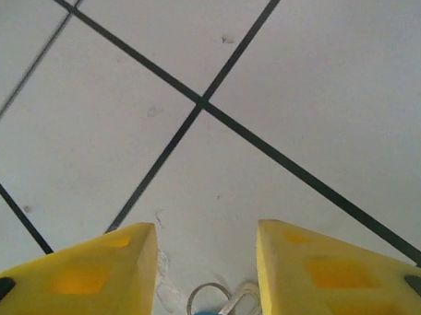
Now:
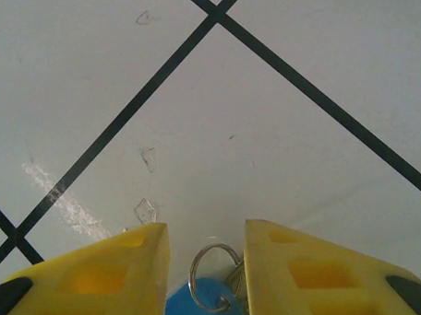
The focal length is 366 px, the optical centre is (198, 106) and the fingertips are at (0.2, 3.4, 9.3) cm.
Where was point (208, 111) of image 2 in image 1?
[200, 178]
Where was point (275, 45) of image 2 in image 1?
[246, 122]
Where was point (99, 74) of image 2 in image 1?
[123, 156]
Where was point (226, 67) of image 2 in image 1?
[211, 143]
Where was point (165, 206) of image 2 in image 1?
[174, 254]
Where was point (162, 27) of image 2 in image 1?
[164, 117]
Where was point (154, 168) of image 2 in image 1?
[165, 224]
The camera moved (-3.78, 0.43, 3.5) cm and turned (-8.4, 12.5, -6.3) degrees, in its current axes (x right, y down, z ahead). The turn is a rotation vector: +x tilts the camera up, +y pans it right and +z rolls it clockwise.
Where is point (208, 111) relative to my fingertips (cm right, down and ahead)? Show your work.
In image 1: (200, 178)
Lens distortion: small
With the camera's turn undone = (200, 178) rotated by (8.4, -12.5, 6.3) degrees = (115, 120)
Parallax in x = 115 - 208 = -93 px
Pixels from centre = 115 - 198 = -83 px
Depth = (focal length · move right - pixels from centre · move ahead) / parallax = (366 · (-3.78) - (-83) · 3.5) / (-93) = (-1383.48 - (-290.5)) / (-93) = -1092.98 / (-93) = 11.8 cm
Right of the camera = (x - centre x) · depth / focal length = (208 - 198) · 11.8 / 366 = 0.3 cm
Down from the camera = (y - centre y) · depth / focal length = (111 - 106) · 11.8 / 366 = 0.2 cm
Offset = (right, down, depth) - fingertips = (0.3, 0.2, 11.8) - (0.2, 3.4, 9.3) = (0.1, -3.2, 2.5) cm
Would the fingertips close on that exact spot? no
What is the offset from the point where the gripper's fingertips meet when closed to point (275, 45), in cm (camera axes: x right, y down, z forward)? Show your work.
In image 1: (246, 122)
Lens distortion: small
With the camera's turn undone = (246, 122) rotated by (8.4, -12.5, 6.3) degrees = (167, 69)
Parallax in x = 167 - 275 = -108 px
Pixels from centre = 167 - 198 = -31 px
Depth = (focal length · move right - pixels from centre · move ahead) / parallax = (366 · (-3.78) - (-31) · 3.5) / (-108) = (-1383.48 - (-108.5)) / (-108) = -1274.98 / (-108) = 11.8 cm
Right of the camera = (x - centre x) · depth / focal length = (275 - 198) · 11.8 / 366 = 2.5 cm
Down from the camera = (y - centre y) · depth / focal length = (45 - 106) · 11.8 / 366 = -2.0 cm
Offset = (right, down, depth) - fingertips = (2.5, -2.0, 11.8) - (0.2, 3.4, 9.3) = (2.3, -5.4, 2.5) cm
Would the fingertips close on that exact spot? no
